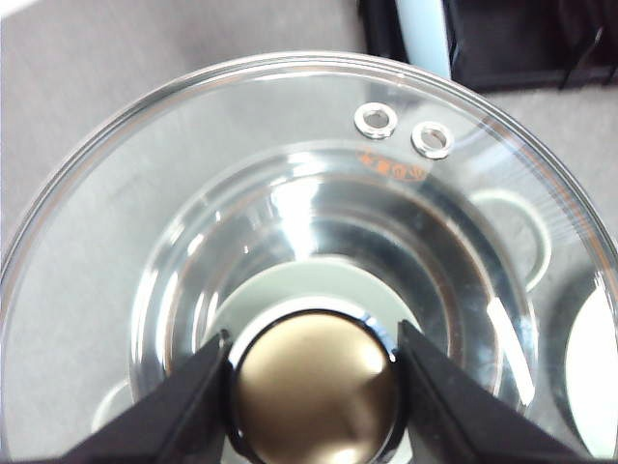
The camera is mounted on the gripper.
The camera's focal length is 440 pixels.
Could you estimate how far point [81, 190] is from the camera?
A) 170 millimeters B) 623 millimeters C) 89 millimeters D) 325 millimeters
A)

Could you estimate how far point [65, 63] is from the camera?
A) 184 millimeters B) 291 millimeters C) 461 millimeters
C)

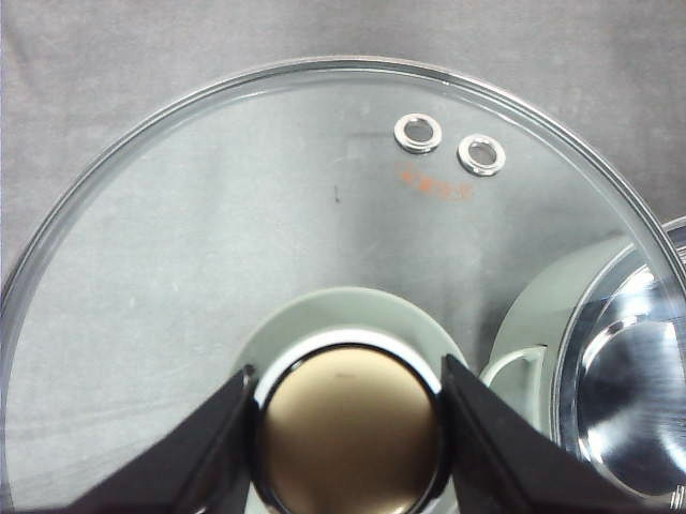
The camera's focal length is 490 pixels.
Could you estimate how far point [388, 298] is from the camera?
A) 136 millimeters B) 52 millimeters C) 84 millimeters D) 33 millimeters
A)

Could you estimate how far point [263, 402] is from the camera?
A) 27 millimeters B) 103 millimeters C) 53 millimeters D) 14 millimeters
B)

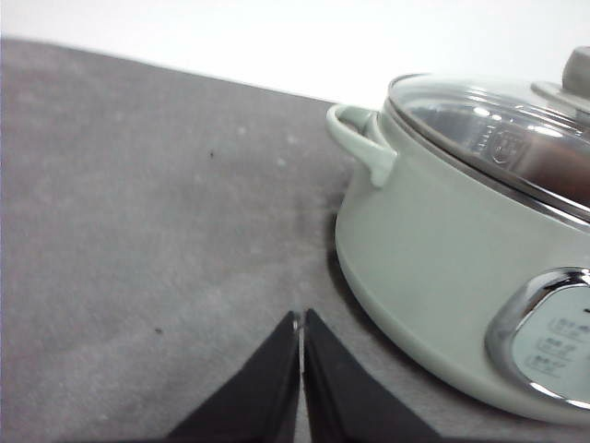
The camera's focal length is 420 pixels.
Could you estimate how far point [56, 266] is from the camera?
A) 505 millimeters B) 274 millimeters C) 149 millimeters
B)

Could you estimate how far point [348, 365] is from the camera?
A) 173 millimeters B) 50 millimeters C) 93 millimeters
C)

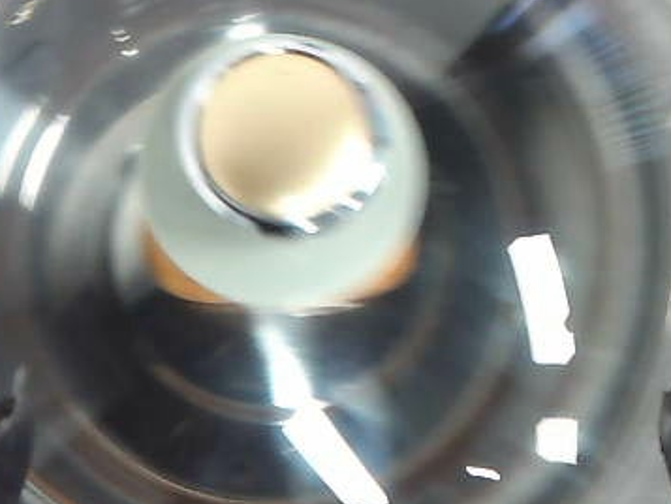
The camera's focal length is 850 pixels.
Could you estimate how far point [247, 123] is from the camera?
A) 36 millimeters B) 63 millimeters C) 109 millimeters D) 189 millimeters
D)

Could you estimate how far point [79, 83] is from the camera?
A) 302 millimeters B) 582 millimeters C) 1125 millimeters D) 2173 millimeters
A)

